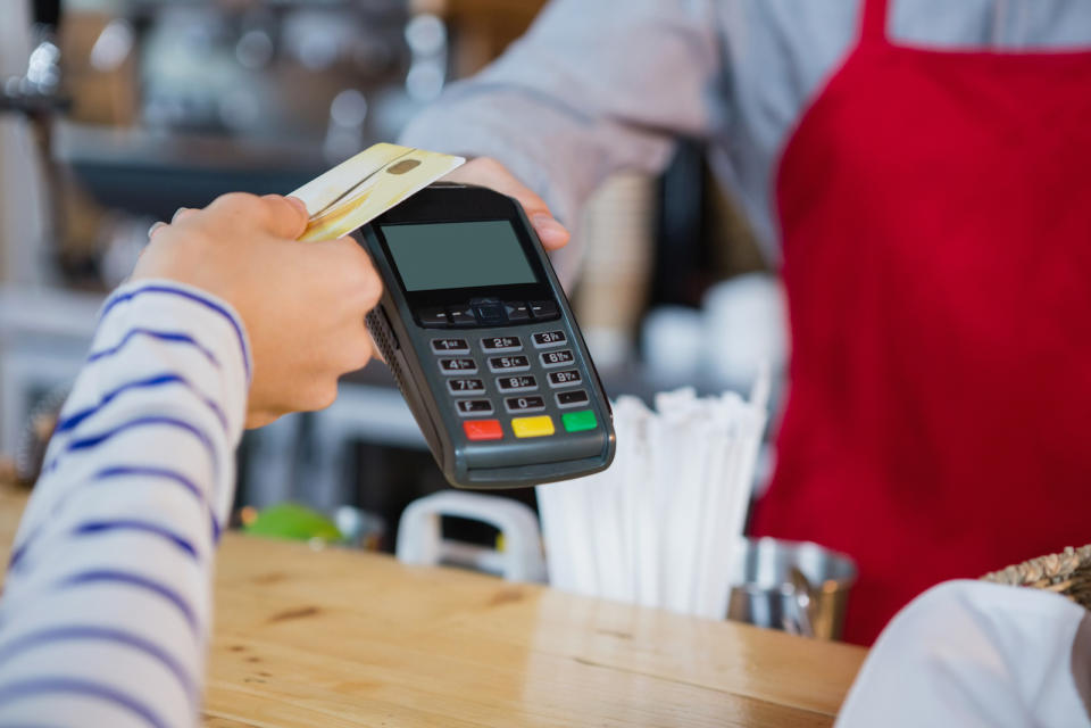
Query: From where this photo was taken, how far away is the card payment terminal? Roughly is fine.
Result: It's about 866 mm away.
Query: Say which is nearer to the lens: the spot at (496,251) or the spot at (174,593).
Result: The spot at (174,593) sits closer.
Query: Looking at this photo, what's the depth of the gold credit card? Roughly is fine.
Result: Roughly 859 mm from the viewpoint.
